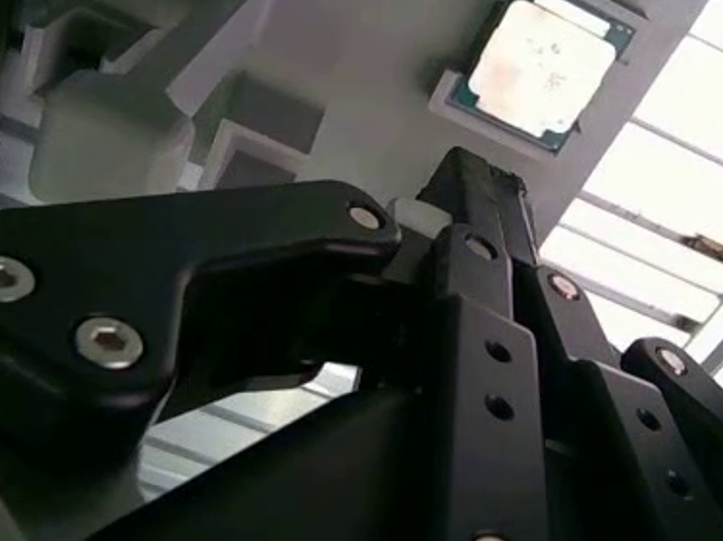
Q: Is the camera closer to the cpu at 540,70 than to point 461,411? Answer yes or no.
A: no
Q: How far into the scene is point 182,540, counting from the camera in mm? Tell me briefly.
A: The z-distance from the camera to point 182,540 is 63 millimeters.
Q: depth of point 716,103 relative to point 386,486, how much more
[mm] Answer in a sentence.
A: From the camera, point 716,103 is more distant than point 386,486 by 211 millimeters.
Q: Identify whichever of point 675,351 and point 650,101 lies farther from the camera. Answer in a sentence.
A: Between point 675,351 and point 650,101, the greater distance from the camera belongs to point 650,101.
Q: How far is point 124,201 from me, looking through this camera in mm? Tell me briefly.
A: By my estimate, point 124,201 is 93 millimeters from the camera.
